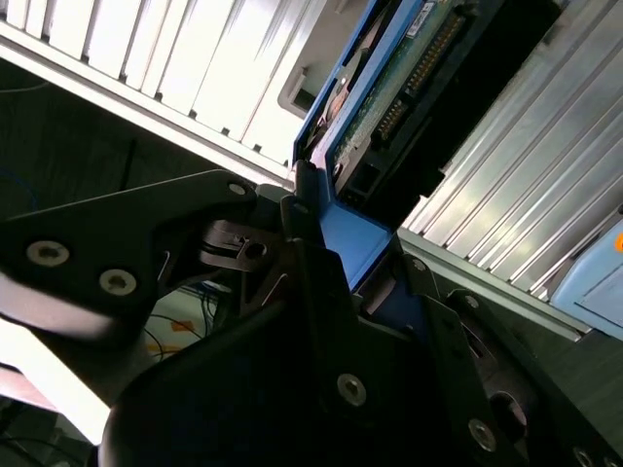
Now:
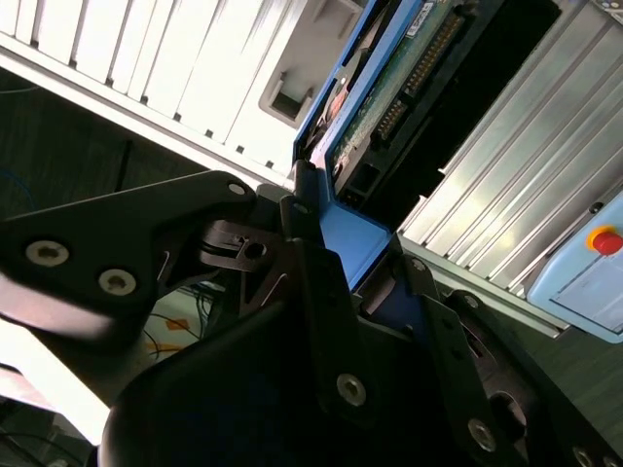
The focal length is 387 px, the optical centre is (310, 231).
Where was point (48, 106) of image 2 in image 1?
[51, 105]
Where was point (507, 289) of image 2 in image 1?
[529, 292]
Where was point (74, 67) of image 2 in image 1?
[86, 62]
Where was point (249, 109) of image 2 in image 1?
[268, 106]
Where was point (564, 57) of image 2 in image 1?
[596, 52]
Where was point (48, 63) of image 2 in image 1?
[58, 58]
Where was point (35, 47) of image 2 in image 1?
[46, 41]
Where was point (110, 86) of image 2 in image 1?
[123, 81]
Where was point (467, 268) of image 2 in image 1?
[488, 270]
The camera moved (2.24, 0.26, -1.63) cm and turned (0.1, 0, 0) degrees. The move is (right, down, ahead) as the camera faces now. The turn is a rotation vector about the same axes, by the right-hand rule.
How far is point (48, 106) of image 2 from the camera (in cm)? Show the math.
Match in image 1: (51, 105)
Lens distortion: small
Without the rotation = (51, 105) rotated by (-0.1, 0, 0) degrees = (51, 106)
Parallax in x = 51 − 48 = 3 px, too small to triangulate
Depth by eye ≈ 124.4 cm
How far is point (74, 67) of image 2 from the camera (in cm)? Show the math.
Match in image 1: (86, 62)
Lens distortion: small
Without the rotation = (86, 62) rotated by (-0.1, 0, 0) degrees = (86, 63)
Parallax in x = 86 − 74 = 12 px
Pixels from centre = 86 − 310 = -224 px
Depth = (focal length × move right − pixels from centre × move ahead) / parallax = (387 × 2.24 − (-224) × (-1.63)) / 12 = (866.88 − 365.12) / 12 = 501.76 / 12 = 41.8 cm
